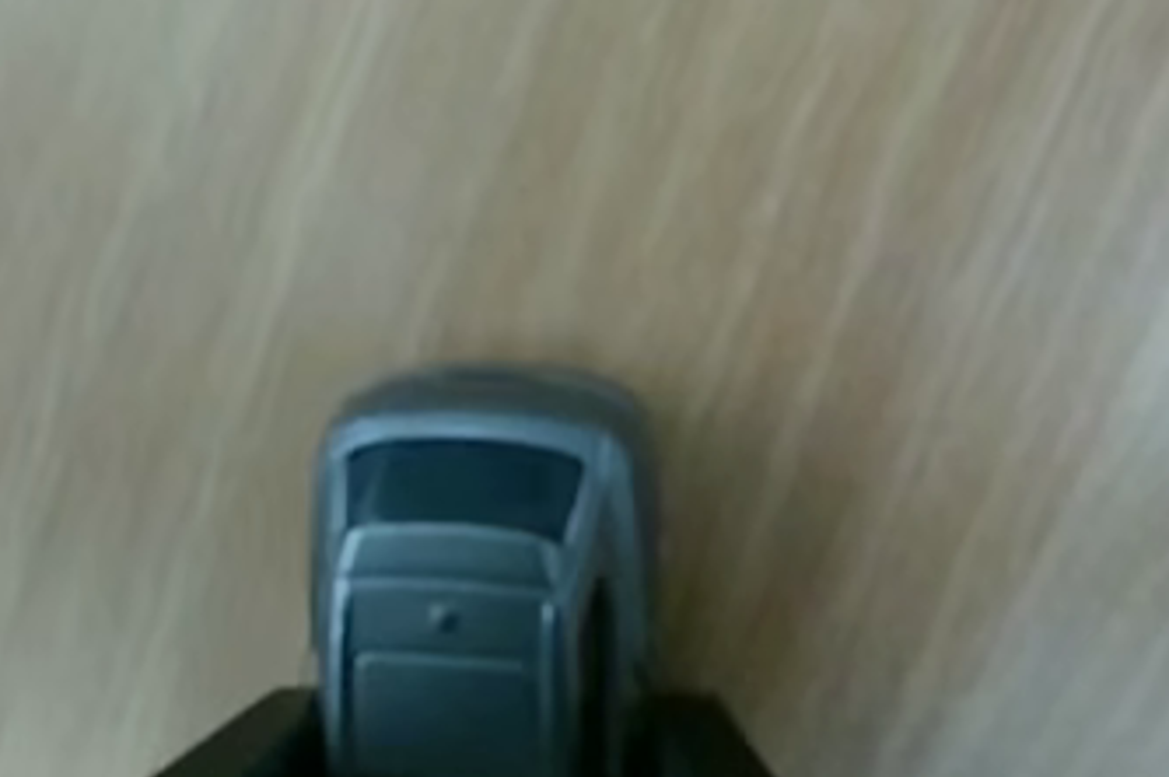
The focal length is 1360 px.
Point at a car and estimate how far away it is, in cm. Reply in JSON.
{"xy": [481, 491], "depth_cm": 10.3}
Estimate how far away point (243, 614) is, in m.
0.141
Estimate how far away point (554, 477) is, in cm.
10.3
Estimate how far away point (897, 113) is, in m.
0.118
